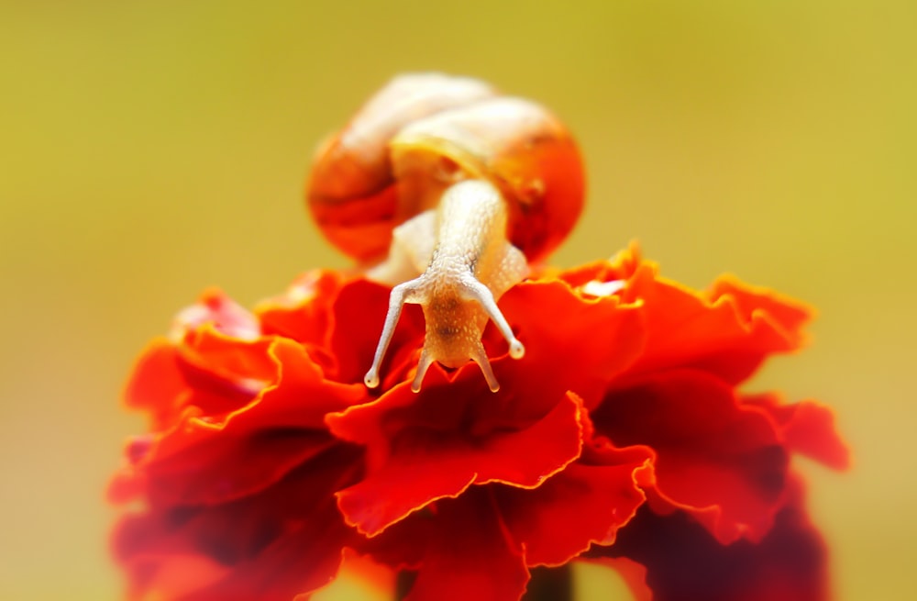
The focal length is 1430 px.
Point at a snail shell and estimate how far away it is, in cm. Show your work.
Position in the image: (444, 156)
Endpoints: (312, 170), (579, 159)
Size in pixels = sqrt((579 - 312)**2 + (170 - 159)**2) = 267 px
Actual size ~ 1.6 cm
Distance = focal length * actual size / size in pixels = 1430 * 1.6 / 267 = 8.6 cm
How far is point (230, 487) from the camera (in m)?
0.078
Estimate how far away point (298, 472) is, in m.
0.079
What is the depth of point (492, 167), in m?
0.082
